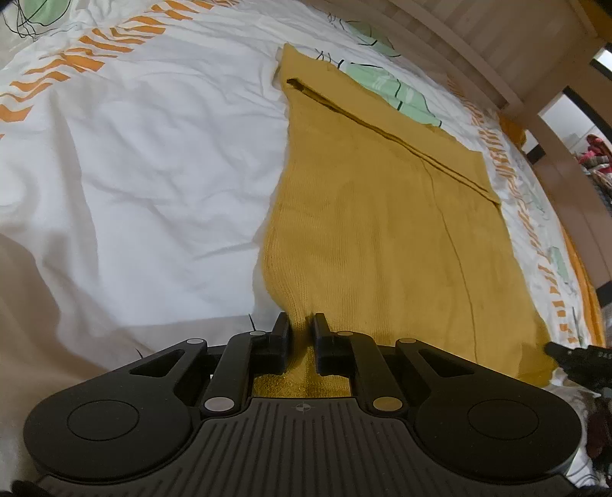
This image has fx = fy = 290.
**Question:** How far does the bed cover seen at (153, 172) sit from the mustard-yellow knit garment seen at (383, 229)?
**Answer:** It's about 16.9 cm.

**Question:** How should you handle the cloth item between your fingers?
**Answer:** Hold its edge gently but firmly, and move slowly so it doesn't bunch up or stretch.

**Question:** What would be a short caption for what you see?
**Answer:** Gripping a mustard-yellow garment on a bed

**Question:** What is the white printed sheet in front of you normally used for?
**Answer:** Covering a bed

